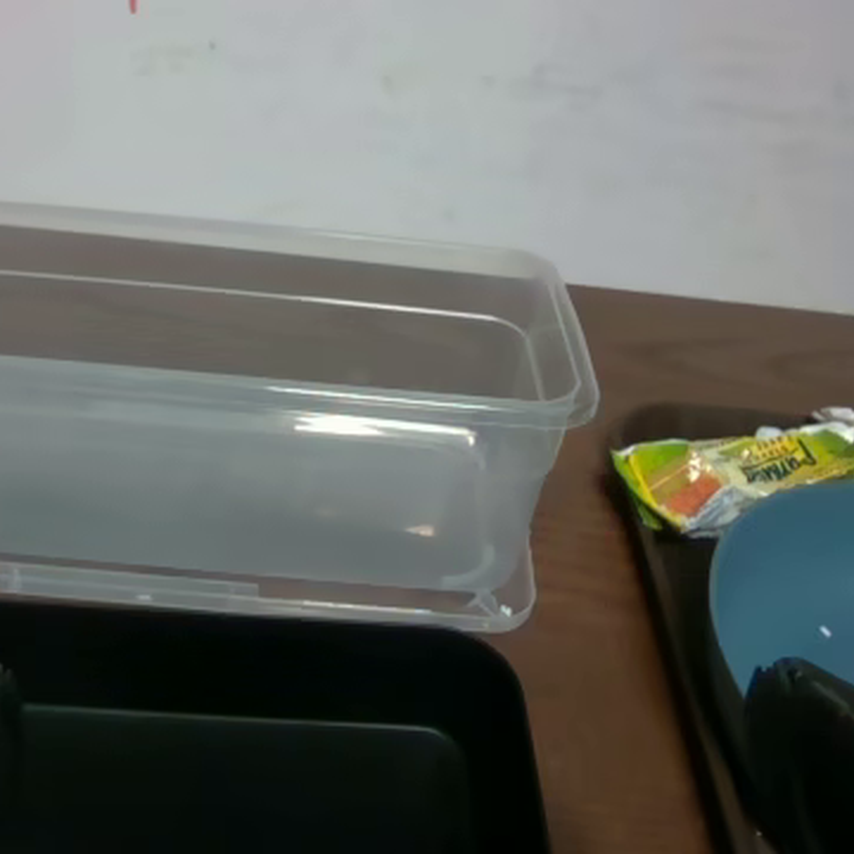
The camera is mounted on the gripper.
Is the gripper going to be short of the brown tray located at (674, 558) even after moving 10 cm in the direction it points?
Yes
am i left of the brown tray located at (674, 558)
Yes
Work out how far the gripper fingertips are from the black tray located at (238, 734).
The fingertips are 18.2 cm from the black tray located at (238, 734).
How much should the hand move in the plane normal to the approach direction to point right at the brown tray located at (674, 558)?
The alignment correction needed for the brown tray located at (674, 558) in gripper coordinates is 13.1 cm to the right and 13.2 cm down.
